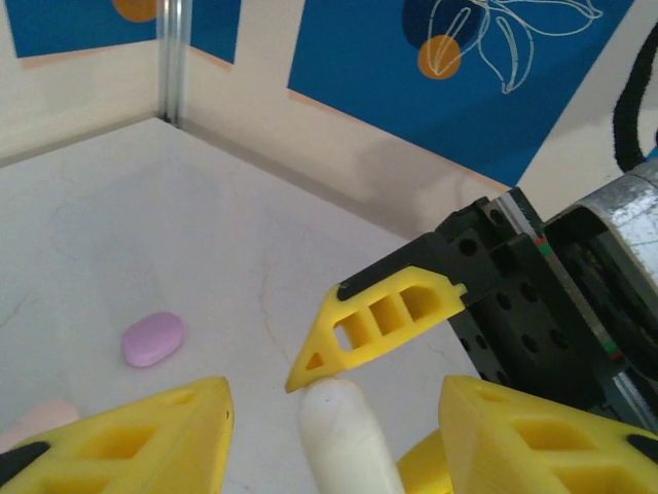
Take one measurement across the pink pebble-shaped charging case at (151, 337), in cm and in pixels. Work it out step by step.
Real size ≈ 4.4 cm
Edge pixels: (141, 319), (163, 357)
Size in the image = √((163 - 141)² + (357 - 319)²) = 44 px
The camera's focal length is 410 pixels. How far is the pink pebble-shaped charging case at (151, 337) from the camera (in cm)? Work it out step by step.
Depth = focal length · real size / size in the image = 410 · 4.4 / 44 = 41.0 cm
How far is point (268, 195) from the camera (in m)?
0.67
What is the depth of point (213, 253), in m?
0.53
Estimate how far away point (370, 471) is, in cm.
10.3
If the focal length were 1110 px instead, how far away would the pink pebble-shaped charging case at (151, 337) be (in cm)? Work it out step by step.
Depth = focal length · real size / size in the image = 1110 · 4.4 / 44 = 111.0 cm
